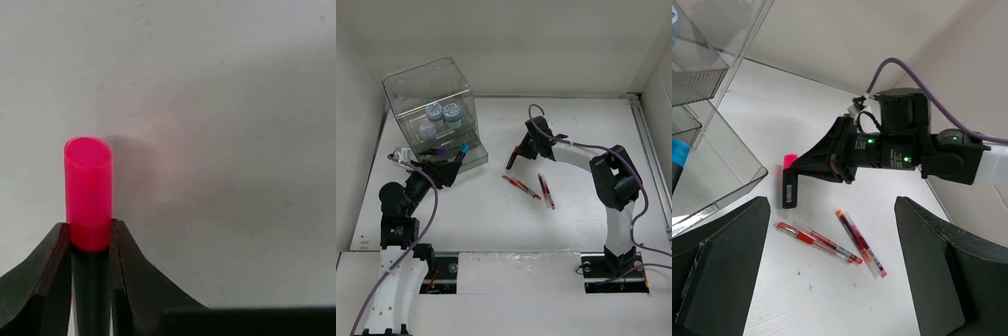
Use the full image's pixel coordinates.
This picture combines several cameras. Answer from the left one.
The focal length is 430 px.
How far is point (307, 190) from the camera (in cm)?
13.5
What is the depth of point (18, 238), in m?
0.230
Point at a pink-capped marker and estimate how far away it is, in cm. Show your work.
Pixel: (89, 183)
Edges: (88, 137), (88, 251)
Span in the image = 251 - 137 = 114 px
Actual span ≈ 3.9 cm
Depth = focal length * actual span / span in the image = 430 * 3.9 / 114 = 14.7 cm
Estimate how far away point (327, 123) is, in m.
0.125
